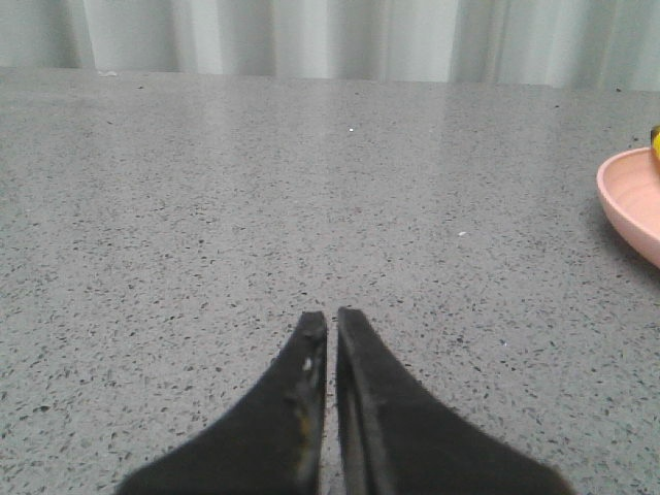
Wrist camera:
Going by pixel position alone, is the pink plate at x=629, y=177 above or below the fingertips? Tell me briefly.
In the photo, the pink plate at x=629, y=177 is above the fingertips.

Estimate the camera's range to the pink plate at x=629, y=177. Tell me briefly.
The camera depth at the pink plate is 33.7 centimetres.

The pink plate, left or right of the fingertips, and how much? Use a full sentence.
To line the gripper up with the pink plate, it needs to move 20.0 centimetres to the right.

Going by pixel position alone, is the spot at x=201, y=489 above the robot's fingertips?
No.

